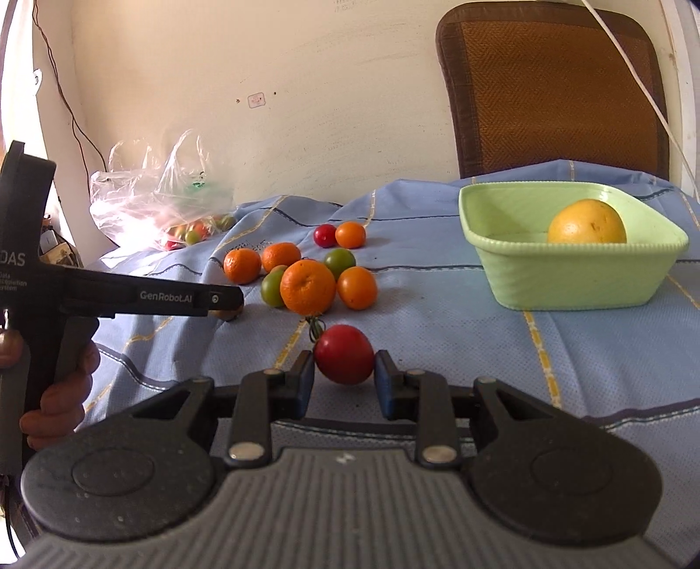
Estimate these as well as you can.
[INFO] blue cloth (x, y): (438, 333)
[INFO] deeper object, the point at (402, 158) vs the red tomato at (344, 355): the point at (402, 158)
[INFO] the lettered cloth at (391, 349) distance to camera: not visible
[INFO] the green basket at (569, 280) distance from viewpoint: 157 mm
